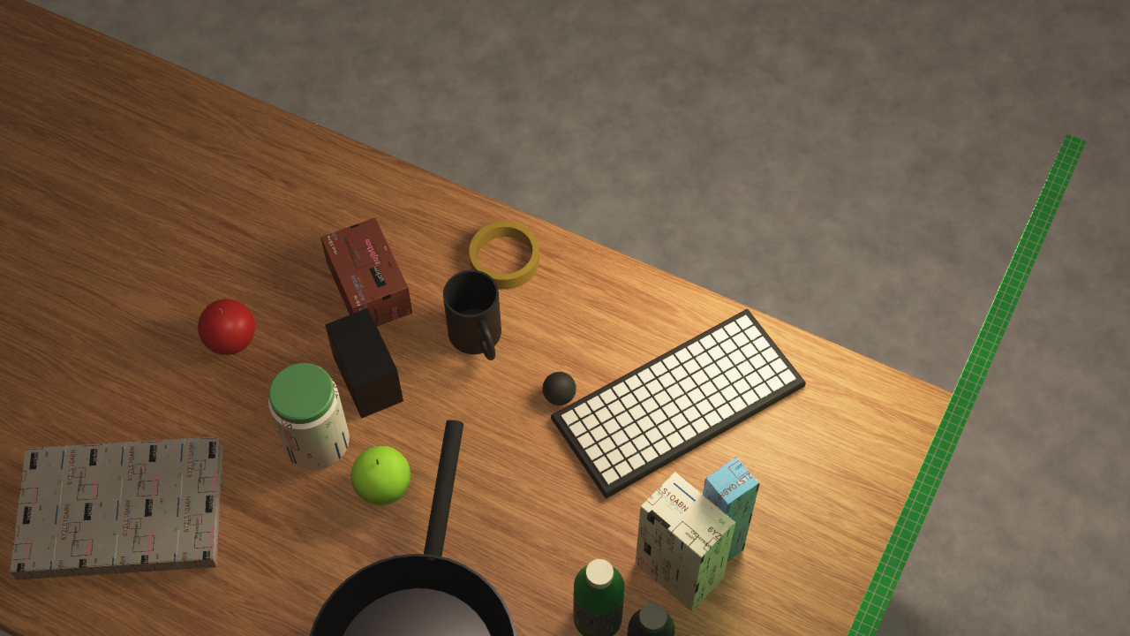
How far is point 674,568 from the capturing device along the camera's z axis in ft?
5.83

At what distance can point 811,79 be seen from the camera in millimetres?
3118

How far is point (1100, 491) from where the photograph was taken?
2.65 meters

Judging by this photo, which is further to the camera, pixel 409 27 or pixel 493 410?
pixel 409 27

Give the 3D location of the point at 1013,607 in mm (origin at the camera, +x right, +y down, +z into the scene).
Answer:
(732, 473, 2539)

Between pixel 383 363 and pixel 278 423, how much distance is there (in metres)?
0.15

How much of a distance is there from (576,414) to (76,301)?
68.6cm

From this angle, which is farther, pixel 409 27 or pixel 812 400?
pixel 409 27

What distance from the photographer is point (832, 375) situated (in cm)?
199.6

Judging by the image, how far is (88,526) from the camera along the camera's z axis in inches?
73.35

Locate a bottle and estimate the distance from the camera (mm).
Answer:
(598,599), 1722 mm

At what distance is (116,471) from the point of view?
1901 mm

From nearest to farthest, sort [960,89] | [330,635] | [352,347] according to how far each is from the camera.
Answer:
[330,635] → [352,347] → [960,89]

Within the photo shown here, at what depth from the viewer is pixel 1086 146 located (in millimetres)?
3029

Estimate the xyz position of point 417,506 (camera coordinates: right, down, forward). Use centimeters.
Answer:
(-18.1, 23.1, 190.3)

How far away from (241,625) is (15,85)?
3.011 ft

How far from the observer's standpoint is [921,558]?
101.72 inches

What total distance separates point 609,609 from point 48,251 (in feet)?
3.06
